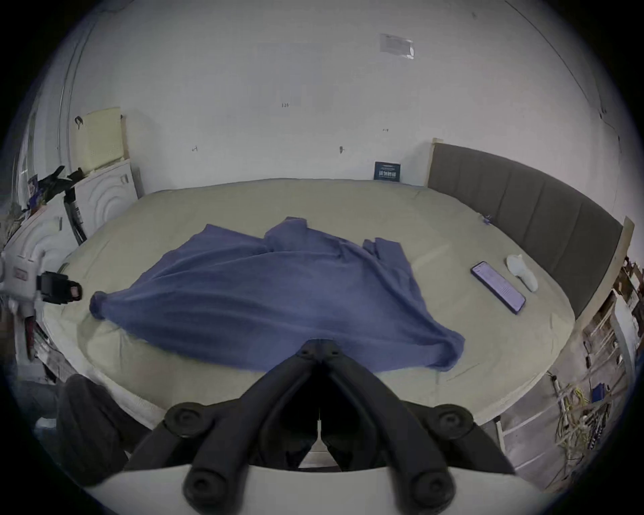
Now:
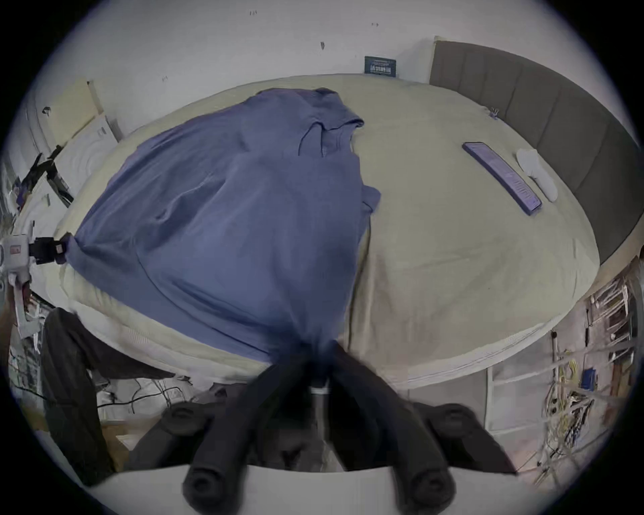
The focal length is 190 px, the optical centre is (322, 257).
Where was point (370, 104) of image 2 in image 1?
[403, 237]
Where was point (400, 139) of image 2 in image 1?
[434, 279]
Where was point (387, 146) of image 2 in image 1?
[428, 288]
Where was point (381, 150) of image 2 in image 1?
[426, 294]
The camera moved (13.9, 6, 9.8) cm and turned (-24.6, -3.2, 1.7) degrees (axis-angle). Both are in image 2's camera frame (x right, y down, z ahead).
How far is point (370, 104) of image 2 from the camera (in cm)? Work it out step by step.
Match in image 1: (403, 237)
Lens distortion: too large to triangulate
Depth by eye ≈ 30.0 cm
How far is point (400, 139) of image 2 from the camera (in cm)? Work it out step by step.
Match in image 1: (434, 279)
Lens distortion: too large to triangulate
Depth by eye ≈ 22.4 cm
